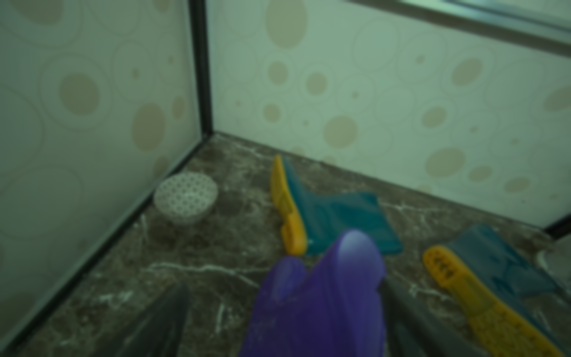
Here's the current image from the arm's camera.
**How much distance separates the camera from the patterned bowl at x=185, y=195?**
about 41.1 cm

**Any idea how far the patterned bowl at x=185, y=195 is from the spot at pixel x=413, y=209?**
about 61.1 cm

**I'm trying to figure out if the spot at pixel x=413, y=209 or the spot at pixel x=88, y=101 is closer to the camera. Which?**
the spot at pixel x=88, y=101

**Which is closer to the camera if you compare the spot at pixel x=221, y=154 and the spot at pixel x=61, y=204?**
the spot at pixel x=61, y=204

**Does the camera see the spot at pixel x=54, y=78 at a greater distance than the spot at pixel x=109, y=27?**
nope

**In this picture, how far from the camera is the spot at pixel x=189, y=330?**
about 29.9 cm

